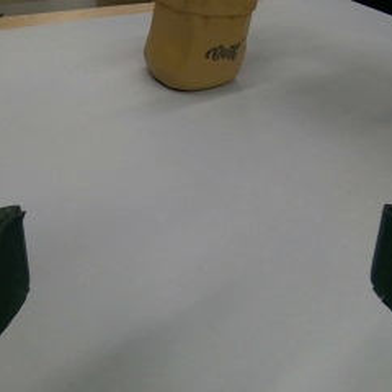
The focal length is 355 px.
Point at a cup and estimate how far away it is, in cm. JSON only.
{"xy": [195, 49], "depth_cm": 26.4}
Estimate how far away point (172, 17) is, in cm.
26.0
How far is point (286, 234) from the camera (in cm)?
18.7
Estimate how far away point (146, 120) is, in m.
0.255
